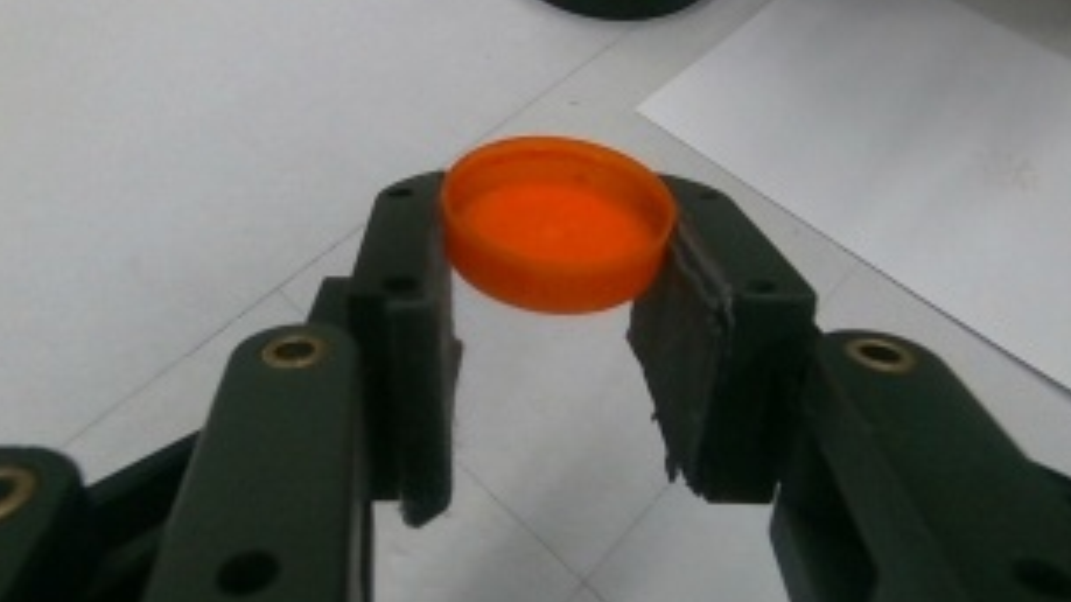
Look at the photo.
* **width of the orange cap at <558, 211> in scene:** 3.1cm.
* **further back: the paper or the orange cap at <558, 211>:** The paper.
